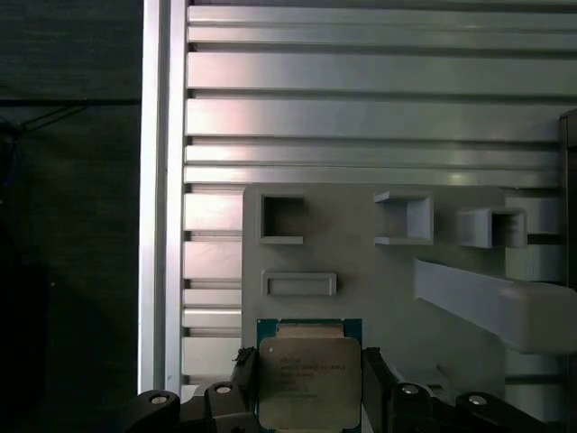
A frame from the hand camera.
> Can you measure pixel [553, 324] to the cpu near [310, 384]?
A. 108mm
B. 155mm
A. 108mm
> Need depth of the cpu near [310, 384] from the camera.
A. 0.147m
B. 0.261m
A. 0.147m
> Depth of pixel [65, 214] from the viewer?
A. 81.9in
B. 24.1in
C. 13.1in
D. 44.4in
D. 44.4in
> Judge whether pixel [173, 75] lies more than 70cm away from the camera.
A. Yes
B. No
B. No
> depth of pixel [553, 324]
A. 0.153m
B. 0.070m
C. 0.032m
A. 0.153m
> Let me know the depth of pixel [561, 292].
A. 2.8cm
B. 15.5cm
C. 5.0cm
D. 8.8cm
B. 15.5cm
